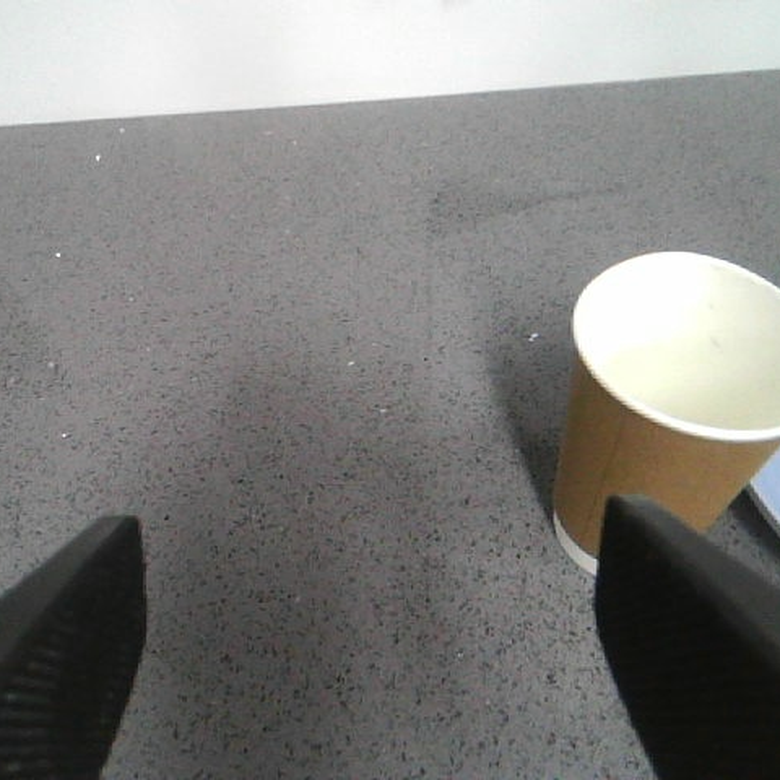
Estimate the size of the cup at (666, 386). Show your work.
Actual size ~ 12.4 cm
Edge pixels: (554, 501), (768, 283)
Apparent size = sqrt((768 - 554)**2 + (501 - 283)**2) = 305 px
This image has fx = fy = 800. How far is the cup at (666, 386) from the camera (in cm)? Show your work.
Depth = focal length * actual size / apparent size = 800 * 12.4 / 305 = 32.5 cm
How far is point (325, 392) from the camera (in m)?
0.433
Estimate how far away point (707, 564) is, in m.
0.095
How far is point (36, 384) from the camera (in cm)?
43.9
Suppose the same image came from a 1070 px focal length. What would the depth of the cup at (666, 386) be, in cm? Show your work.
Depth = focal length * actual size / apparent size = 1070 * 12.4 / 305 = 43.5 cm
